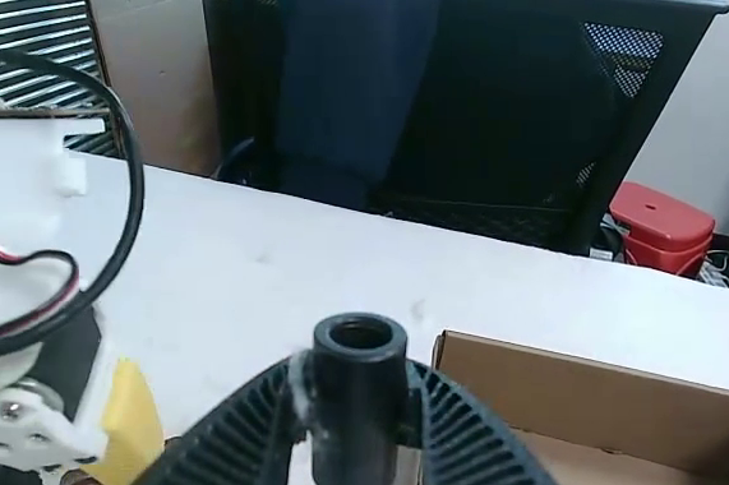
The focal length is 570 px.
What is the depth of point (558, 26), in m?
0.533
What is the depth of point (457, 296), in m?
0.394
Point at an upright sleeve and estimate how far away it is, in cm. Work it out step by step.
Position in the image: (359, 409)
Opposite edges: (294, 407), (407, 407)
Span in the image = 407 - 294 = 113 px
Physical span ~ 2.3 cm
Depth = focal length * physical span / span in the image = 570 * 2.3 / 113 = 11.6 cm
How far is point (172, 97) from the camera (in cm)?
160.3
